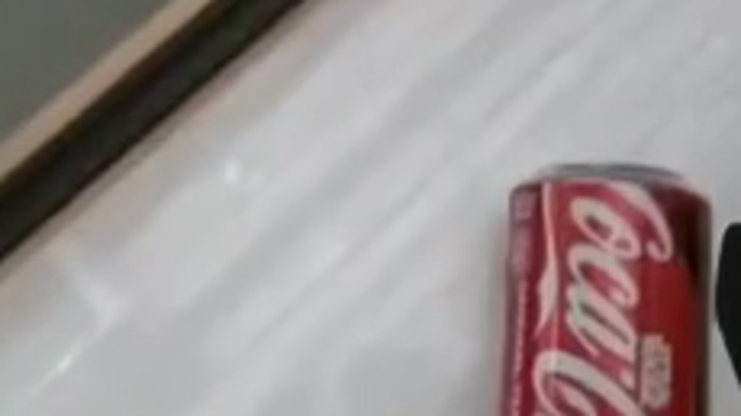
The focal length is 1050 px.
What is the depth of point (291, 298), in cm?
39.2
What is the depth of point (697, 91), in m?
0.392
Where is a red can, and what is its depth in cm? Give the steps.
Pixel: (607, 269)
Edges: (505, 367), (705, 372)
Span in pixels = √((705 − 505)² + (372 − 367)²) = 200 px
Real span ≈ 5.9 cm
Depth = focal length × real span ÷ span in pixels = 1050 × 5.9 ÷ 200 = 31.0 cm
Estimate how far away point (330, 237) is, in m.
0.396
